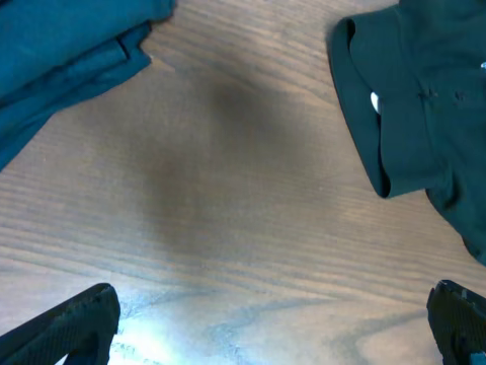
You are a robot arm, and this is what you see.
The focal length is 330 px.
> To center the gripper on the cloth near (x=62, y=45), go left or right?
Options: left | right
left
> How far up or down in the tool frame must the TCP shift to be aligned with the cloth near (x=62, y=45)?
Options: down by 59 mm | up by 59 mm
up by 59 mm
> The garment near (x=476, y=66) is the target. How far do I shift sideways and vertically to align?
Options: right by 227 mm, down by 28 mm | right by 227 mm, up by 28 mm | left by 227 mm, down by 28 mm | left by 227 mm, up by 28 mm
right by 227 mm, up by 28 mm
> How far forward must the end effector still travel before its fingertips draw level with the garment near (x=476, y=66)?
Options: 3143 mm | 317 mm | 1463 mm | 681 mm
317 mm
